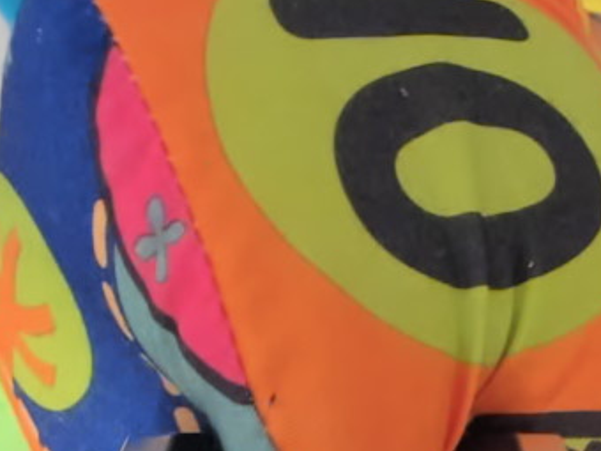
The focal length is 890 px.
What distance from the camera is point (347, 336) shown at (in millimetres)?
88

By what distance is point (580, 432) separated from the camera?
0.334ft

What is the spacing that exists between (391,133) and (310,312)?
0.081 feet

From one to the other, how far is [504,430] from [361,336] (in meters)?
0.02

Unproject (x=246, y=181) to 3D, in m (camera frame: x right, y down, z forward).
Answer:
(-0.005, -0.005, 0.092)

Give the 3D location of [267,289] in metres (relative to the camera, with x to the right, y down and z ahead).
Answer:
(-0.003, 0.006, 0.088)

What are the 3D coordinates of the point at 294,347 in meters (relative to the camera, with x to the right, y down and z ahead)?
(-0.001, 0.012, 0.086)

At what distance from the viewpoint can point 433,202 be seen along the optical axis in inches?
3.88

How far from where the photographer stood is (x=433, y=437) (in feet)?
0.29

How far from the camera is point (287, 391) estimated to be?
8.5 cm

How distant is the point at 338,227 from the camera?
0.306 ft

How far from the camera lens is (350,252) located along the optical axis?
0.303ft

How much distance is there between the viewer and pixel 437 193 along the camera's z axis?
99 millimetres

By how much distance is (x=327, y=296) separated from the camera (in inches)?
3.51

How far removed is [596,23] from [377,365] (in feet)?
0.79
